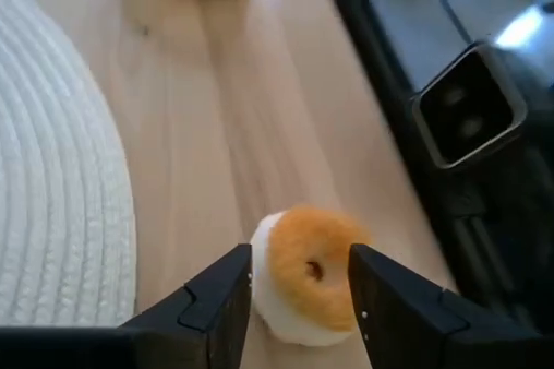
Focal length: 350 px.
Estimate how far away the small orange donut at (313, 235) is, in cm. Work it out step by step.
Actual span ≈ 3.6 cm
Opposite edges: (306, 316), (324, 210)
Span in the image = √((324 − 306)² + (316 − 210)²) = 108 px
Depth = focal length × actual span ÷ span in the image = 350 × 3.6 ÷ 108 = 11.7 cm
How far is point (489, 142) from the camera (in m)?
0.152
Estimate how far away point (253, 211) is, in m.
0.141
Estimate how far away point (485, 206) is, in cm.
16.7
